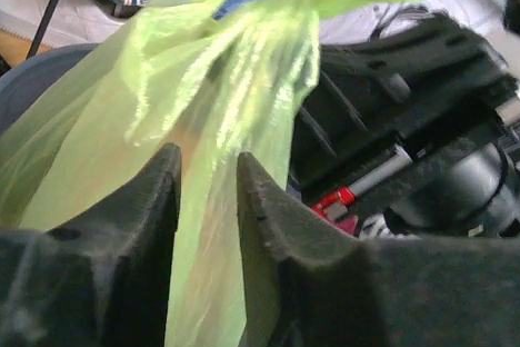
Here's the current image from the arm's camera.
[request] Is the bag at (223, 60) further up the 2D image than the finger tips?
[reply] yes
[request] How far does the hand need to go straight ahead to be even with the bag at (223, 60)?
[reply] 3.4 cm
